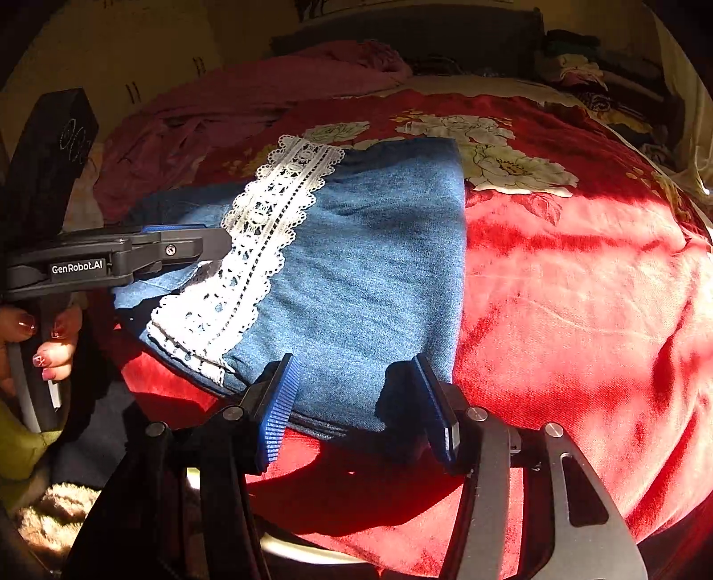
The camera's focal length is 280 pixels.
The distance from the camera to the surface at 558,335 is 10.3cm.
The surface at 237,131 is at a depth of 62.1cm.
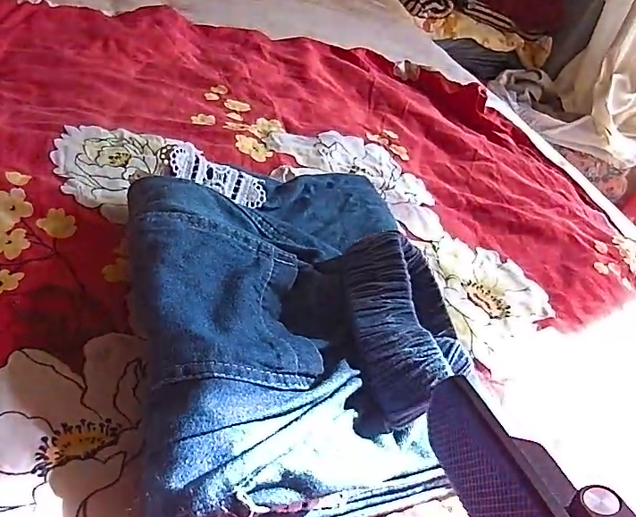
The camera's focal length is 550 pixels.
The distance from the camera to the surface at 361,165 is 46.6cm.
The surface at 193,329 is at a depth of 20.6cm.
